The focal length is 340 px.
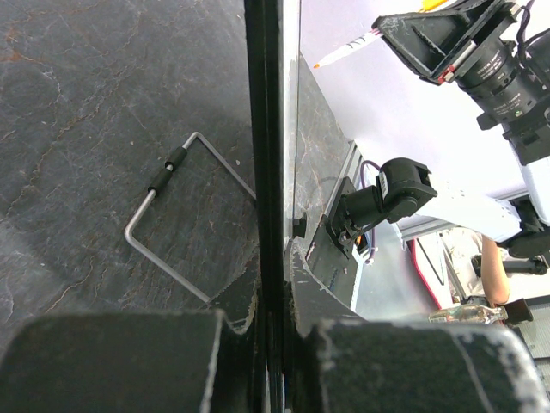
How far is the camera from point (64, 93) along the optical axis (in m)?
0.232

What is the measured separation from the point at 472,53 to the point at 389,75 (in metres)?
0.420

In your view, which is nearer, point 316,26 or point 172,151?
point 172,151

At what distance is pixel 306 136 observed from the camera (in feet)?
1.944

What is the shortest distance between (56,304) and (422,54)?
0.396 meters

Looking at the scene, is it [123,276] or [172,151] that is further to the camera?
[172,151]

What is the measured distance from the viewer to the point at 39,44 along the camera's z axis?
22.9 centimetres

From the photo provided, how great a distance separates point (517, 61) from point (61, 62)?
1.457 feet

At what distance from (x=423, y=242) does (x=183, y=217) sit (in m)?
0.894

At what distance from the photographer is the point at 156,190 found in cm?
26.9

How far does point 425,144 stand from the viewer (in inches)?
31.51

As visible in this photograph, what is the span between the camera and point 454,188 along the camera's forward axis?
54.6 cm

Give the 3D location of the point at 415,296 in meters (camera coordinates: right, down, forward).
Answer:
(0.332, 0.219, 0.825)

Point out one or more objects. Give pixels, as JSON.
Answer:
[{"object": "wire stand", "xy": [143, 207]}]

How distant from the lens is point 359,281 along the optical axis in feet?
1.826

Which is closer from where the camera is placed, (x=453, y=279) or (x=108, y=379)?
(x=108, y=379)

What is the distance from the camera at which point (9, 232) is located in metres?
0.178

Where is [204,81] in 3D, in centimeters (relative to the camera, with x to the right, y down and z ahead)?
(-8.7, -14.3, 38.2)
